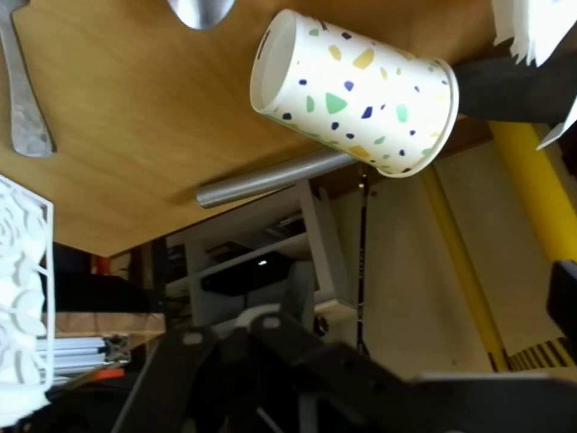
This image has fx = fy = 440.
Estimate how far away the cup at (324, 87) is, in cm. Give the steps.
True size ≈ 12.3 cm
Edges: (254, 64), (451, 130)
Size in the image = sqrt((451 - 254)^2 + (130 - 64)^2) = 208 px
Depth = focal length * true size / size in the image = 440 * 12.3 / 208 = 26.0 cm
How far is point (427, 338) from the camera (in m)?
1.793
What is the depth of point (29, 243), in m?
0.334
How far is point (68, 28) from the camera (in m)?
0.235
